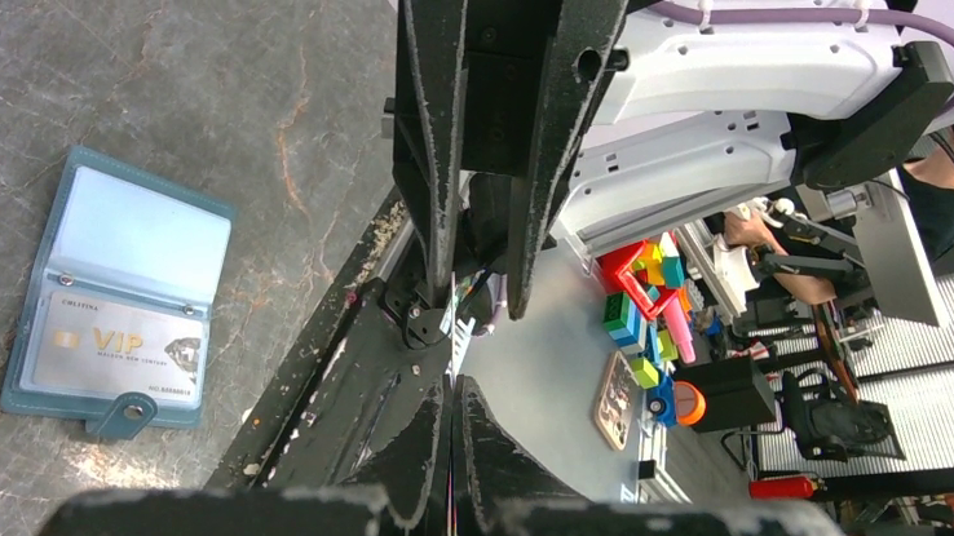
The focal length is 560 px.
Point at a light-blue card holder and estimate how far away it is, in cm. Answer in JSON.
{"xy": [106, 368], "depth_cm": 32.2}
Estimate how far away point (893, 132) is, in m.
0.368
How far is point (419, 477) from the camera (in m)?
0.078
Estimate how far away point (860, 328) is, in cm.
389.8
